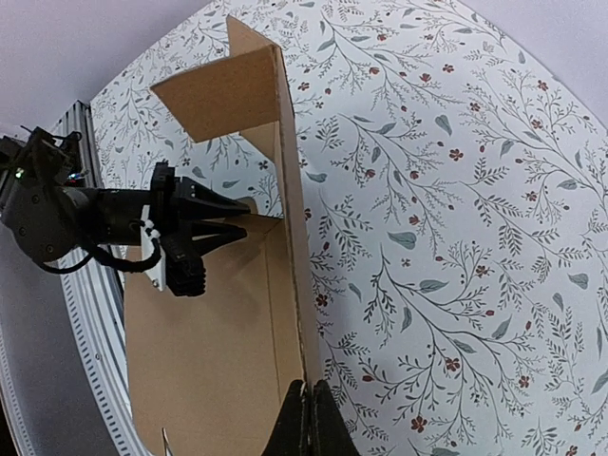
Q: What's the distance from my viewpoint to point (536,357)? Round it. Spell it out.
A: twenty-seven centimetres
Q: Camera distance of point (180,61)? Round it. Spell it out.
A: fifty-five centimetres
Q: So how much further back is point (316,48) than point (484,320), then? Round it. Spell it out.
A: sixteen centimetres
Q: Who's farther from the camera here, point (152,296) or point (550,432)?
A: point (152,296)
